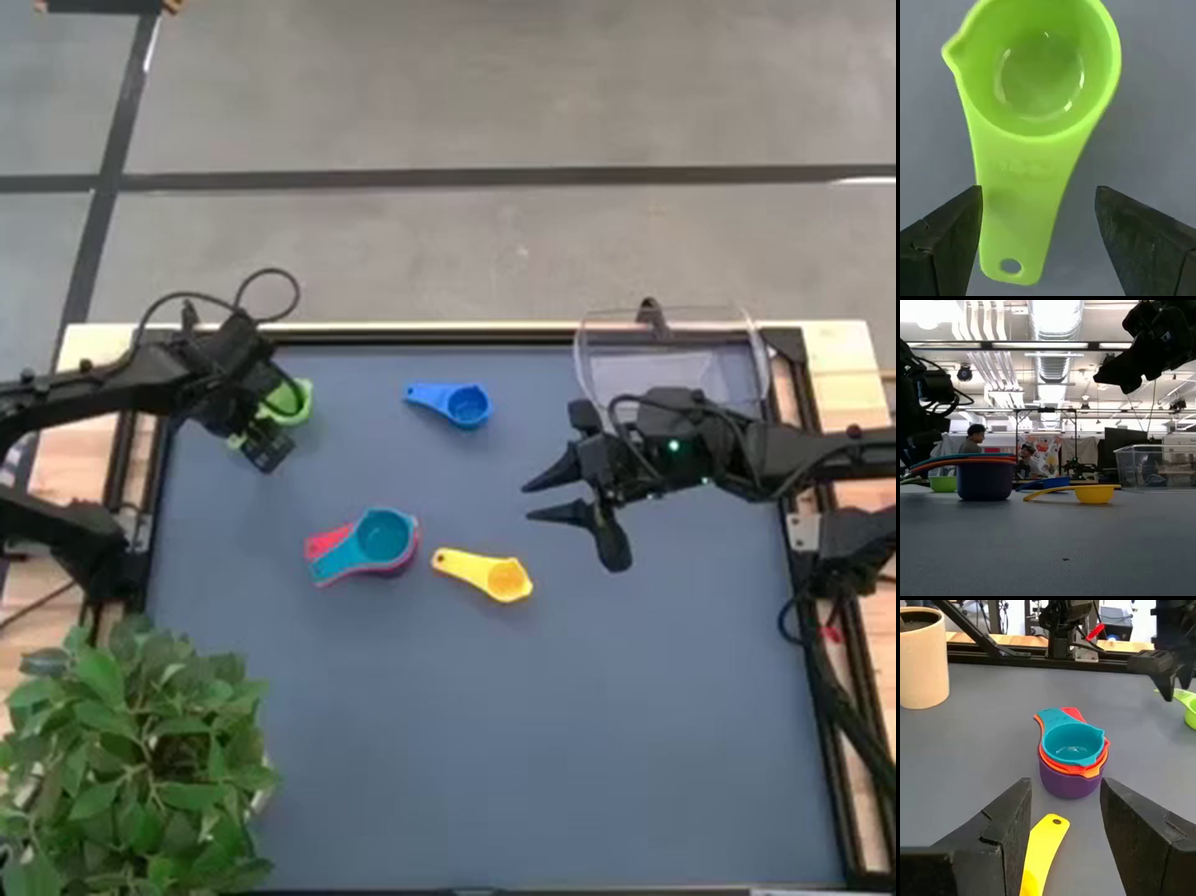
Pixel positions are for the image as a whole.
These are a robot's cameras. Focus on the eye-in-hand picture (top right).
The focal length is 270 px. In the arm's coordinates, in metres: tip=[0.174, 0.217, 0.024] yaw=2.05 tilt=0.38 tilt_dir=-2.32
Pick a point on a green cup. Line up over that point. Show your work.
Green cup: pixel (1033, 107)
Spot straight below the gripper: (1040, 196)
Error right in the image ≈ -0.004 m
Error up in the image ≈ 0.040 m
Image right, in the arm's axes = (cos(yaw), sin(yaw)) = (cos(2.05), sin(2.05)) = (-0.461, 0.887)
Image up, in the arm's axes = (-sin(yaw), cos(yaw)) = (-0.887, -0.461)
Move = error right · image right + error up · image up = -0.004 · (-0.461, 0.887) + 0.040 · (-0.887, -0.461) = (-0.034, -0.022) m
New position = tip + move = (0.174, 0.217) + (-0.034, -0.022) = (0.140, 0.195) m
Distance to move = √((-0.034)² + (-0.022)²) = 0.040 m
Lined up already (within 0.02 m)? 0.040 ≥ 0.02, so no
